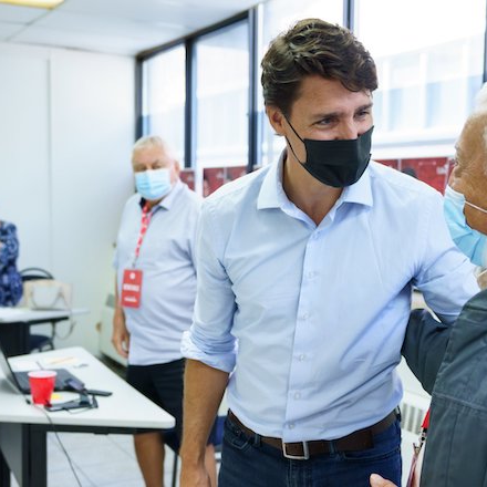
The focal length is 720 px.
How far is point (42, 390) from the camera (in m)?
2.44
